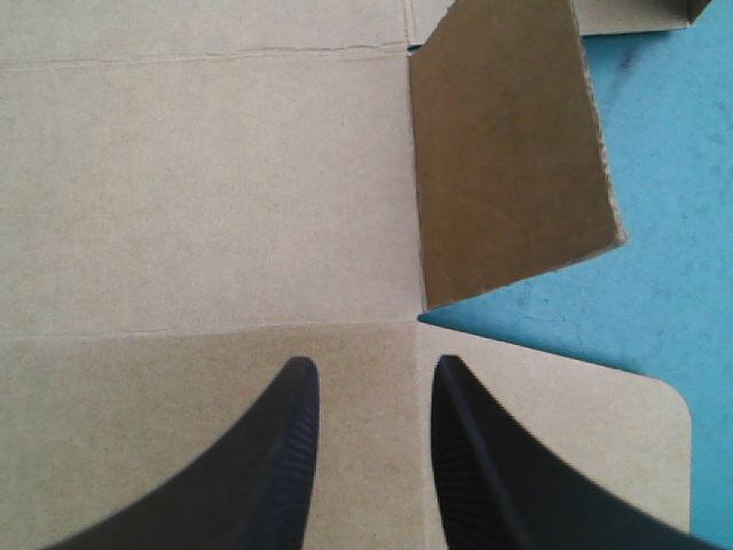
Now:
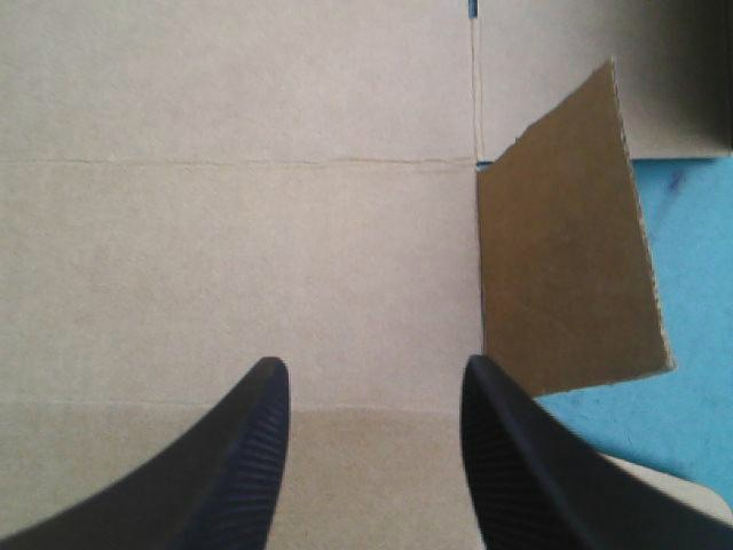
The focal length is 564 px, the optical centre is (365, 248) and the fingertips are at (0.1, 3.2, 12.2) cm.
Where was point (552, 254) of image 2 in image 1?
[489, 135]
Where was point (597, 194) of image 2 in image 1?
[538, 53]
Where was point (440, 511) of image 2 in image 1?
[380, 426]
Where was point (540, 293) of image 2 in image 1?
[477, 182]
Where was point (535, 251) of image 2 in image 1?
[471, 134]
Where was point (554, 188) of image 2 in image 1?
[490, 56]
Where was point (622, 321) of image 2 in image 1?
[566, 197]
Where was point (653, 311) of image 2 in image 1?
[600, 178]
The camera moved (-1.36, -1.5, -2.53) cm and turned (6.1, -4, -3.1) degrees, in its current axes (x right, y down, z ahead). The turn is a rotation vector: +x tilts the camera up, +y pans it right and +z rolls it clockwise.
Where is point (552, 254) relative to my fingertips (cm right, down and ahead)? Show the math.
Same point in image 1: (489, 135)
Lens distortion: small
Without the rotation = (489, 135) rotated by (-6.1, 4, 3.1) degrees = (533, 203)
Shift in y = 203 - 254 = -51 px
Pixels from centre = 203 - 248 = -45 px
Depth = (focal length · move down - pixels from centre · move ahead) / shift = (564 · (-1.5) - (-45) · (-2.53)) / (-51) = (-846 - 113.85) / (-51) = -959.85 / (-51) = 18.8 cm
Right of the camera = (x - centre x) · depth / focal length = (552 - 365) · 18.8 / 564 = 6.2 cm
Down from the camera = (y - centre y) · depth / focal length = (254 - 248) · 18.8 / 564 = 0.2 cm
From the fingertips = (right, down, depth) - fingertips = (6.2, 0.2, 18.8) - (0.1, 3.2, 12.2) = (6.1, -3.0, 6.6) cm
Between the fingers? no
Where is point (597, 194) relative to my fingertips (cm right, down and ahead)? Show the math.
Same point in image 1: (538, 53)
Lens distortion: small
Without the rotation = (538, 53) rotated by (-6.1, 4, 3.1) degrees = (585, 125)
Shift in y = 125 - 194 = -69 px
Pixels from centre = 125 - 248 = -123 px
Depth = (focal length · move down - pixels from centre · move ahead) / shift = (564 · (-1.5) - (-123) · (-2.53)) / (-69) = (-846 - 311.19) / (-69) = -1157.19 / (-69) = 16.8 cm
Right of the camera = (x - centre x) · depth / focal length = (597 - 365) · 16.8 / 564 = 6.9 cm
Down from the camera = (y - centre y) · depth / focal length = (194 - 248) · 16.8 / 564 = -1.6 cm
From the fingertips = (right, down, depth) - fingertips = (6.9, -1.6, 16.8) - (0.1, 3.2, 12.2) = (6.8, -4.8, 4.6) cm
Between the fingers? no
